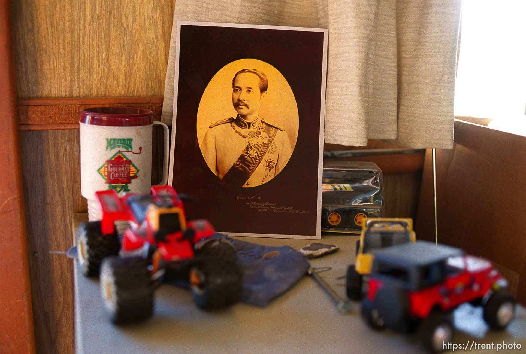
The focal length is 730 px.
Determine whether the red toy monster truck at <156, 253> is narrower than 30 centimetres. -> yes
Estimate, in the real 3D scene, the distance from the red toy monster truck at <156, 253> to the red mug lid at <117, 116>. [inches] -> I get 9.3 inches.
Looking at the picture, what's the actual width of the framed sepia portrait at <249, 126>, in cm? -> Approximately 20.9 centimetres.
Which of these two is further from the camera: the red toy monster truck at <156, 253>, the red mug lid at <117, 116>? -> My answer is the red mug lid.
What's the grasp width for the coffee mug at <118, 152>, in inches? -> About 4.6 inches, judging by the image.
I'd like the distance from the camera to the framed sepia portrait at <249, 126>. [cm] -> It's roughly 101.9 centimetres from the lens.
